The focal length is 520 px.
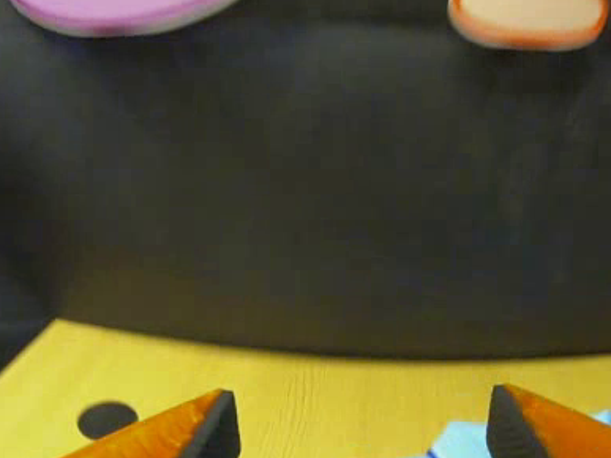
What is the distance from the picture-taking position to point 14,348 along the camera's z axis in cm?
48.1

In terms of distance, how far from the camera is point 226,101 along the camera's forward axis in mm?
326

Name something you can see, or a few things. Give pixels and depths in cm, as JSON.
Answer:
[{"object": "black cloth wall", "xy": [371, 199], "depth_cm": 35.0}]

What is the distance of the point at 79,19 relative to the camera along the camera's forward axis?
1.008ft

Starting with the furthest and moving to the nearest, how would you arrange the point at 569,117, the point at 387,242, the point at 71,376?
the point at 71,376 → the point at 387,242 → the point at 569,117

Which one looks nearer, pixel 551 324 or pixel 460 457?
pixel 460 457

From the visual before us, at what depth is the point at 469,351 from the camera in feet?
1.36

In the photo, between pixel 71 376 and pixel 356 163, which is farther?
pixel 71 376

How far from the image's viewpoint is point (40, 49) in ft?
1.06

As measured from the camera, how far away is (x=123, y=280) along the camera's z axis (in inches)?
16.81

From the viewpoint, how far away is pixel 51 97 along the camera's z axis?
34.1 cm

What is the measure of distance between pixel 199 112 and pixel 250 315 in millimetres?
198

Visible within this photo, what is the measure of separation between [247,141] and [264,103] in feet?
0.11

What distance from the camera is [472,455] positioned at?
30.4cm

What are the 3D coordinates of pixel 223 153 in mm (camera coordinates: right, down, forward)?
(-58, -59, 347)

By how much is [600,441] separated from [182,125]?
320 millimetres

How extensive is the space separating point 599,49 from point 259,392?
0.39 metres

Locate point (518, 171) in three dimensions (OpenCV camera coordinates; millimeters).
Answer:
(145, -44, 321)
